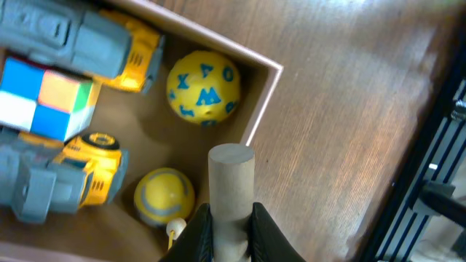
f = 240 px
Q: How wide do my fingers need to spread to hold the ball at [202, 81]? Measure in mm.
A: 58mm
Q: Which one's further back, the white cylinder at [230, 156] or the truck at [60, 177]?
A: the truck
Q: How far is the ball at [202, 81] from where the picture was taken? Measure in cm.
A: 17.8cm
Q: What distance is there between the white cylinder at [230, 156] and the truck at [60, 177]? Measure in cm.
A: 16.7cm
